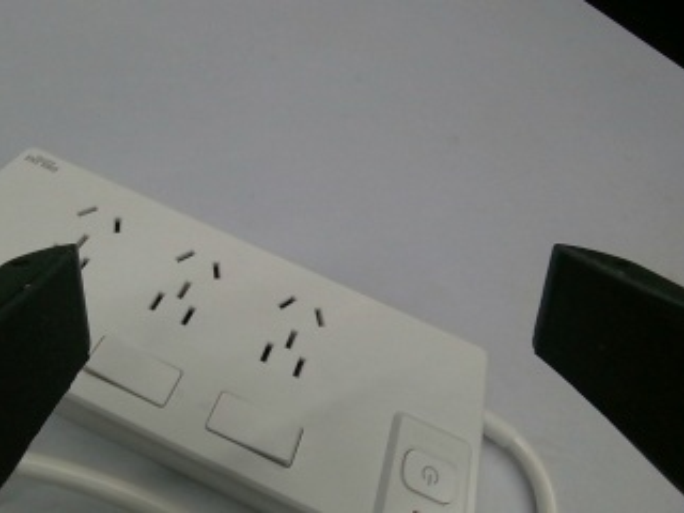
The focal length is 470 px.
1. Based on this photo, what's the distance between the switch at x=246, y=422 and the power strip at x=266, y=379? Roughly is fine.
I get 16 mm.
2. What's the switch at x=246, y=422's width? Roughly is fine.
Best guess: 13 mm.
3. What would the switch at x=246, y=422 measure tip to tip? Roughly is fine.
I'd guess 29 mm.
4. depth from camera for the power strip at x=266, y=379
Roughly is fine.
161 mm or so.
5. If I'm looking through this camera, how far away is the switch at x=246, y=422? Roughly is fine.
Close to 150 mm.
